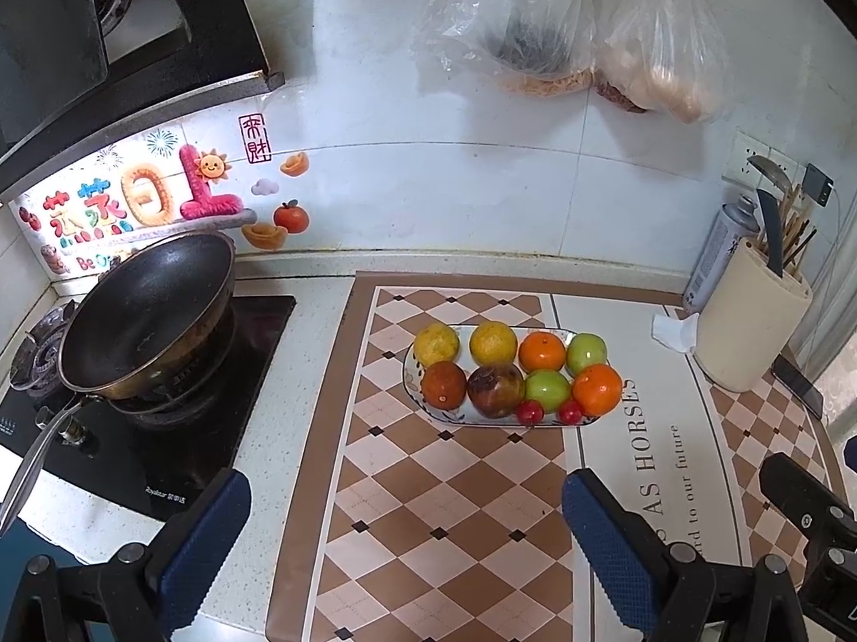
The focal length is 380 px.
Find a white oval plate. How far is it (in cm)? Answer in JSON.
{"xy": [465, 415], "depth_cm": 44.6}
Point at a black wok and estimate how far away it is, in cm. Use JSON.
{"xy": [152, 311], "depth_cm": 52.0}
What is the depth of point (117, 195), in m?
0.53
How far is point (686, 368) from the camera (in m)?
0.48
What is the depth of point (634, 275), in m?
0.58
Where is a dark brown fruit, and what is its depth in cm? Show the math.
Pixel: (444, 381)
Edges: (443, 361), (443, 409)
Span in the image = 409 - 361 = 48 px
Real span ≈ 5.5 cm
Depth = focal length * real span / span in the image = 380 * 5.5 / 48 = 43.5 cm
